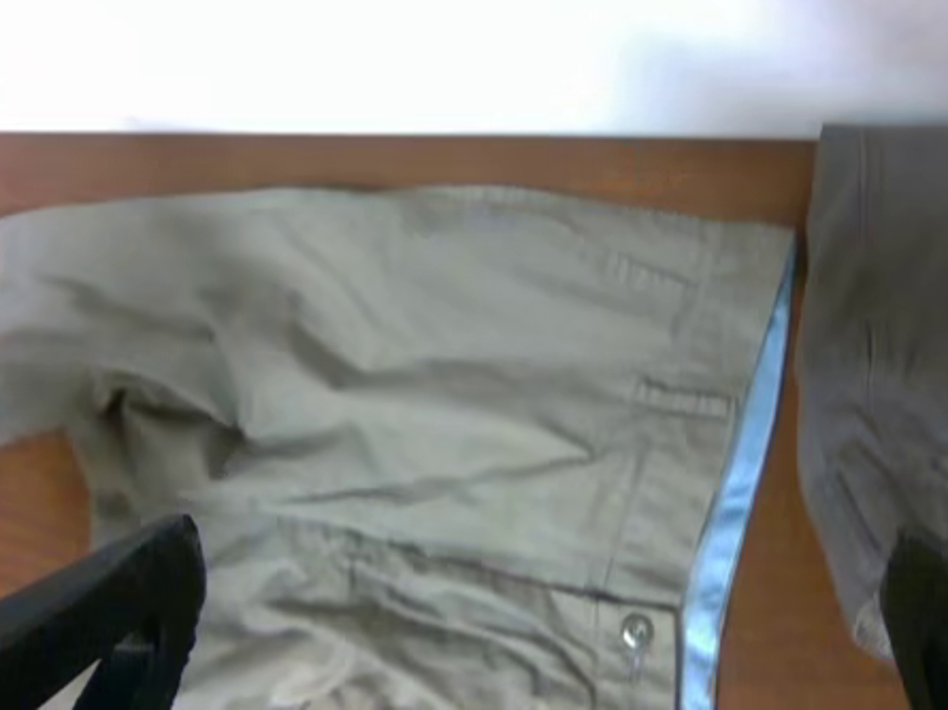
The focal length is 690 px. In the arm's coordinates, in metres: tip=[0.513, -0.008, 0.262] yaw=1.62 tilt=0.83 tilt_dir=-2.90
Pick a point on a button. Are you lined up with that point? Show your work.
Button: pixel (633, 630)
Spot straight below the gripper: (654, 593)
Gap right in the picture ≈ -0.011 m
Gap up in the picture ≈ -0.017 m
Picture right, in the arm's axes = (cos(yaw), sin(yaw)) = (cos(1.62), sin(1.62)) = (-0.049, 0.999)
Picture up, in the arm's axes = (-sin(yaw), cos(yaw)) = (-0.999, -0.049)
Move = gap right × picture right + gap up × picture up = -0.011 × (-0.049, 0.999) + (-0.017) × (-0.999, -0.049) = (0.018, -0.010) m
Target = tip + move = (0.513, -0.008) + (0.018, -0.010) = (0.531, -0.018) m
Length of the move = √(0.018² + (-0.010)²) = 0.021 m
Lined up (within 0.02 m)? 0.021 ≥ 0.02, so no
